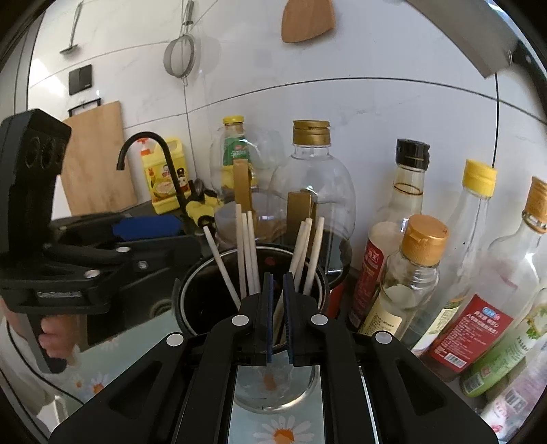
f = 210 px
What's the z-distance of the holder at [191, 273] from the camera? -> ~0.153 meters
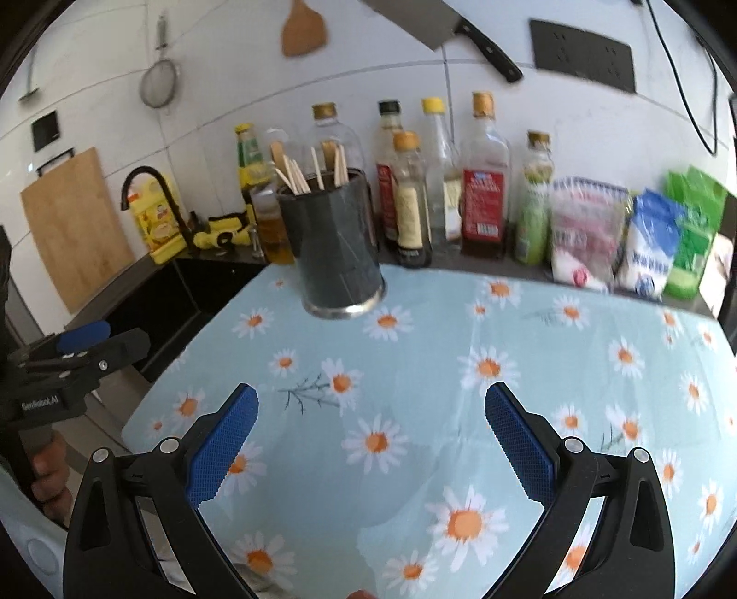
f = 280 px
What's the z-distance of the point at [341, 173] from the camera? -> ~0.325 meters
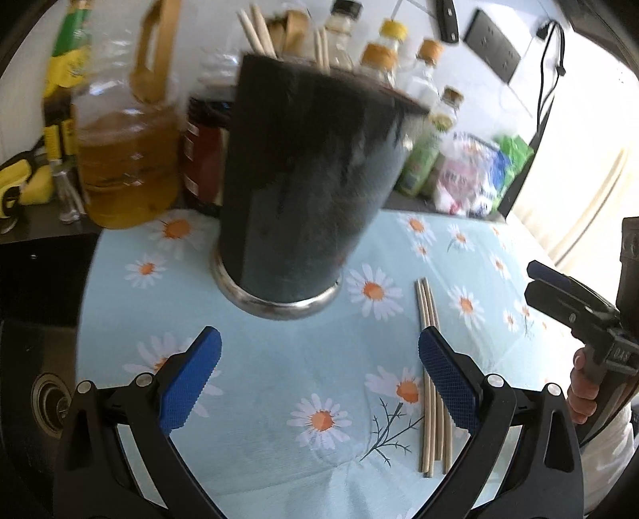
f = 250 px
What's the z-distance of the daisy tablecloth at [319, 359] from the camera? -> ~0.168 meters
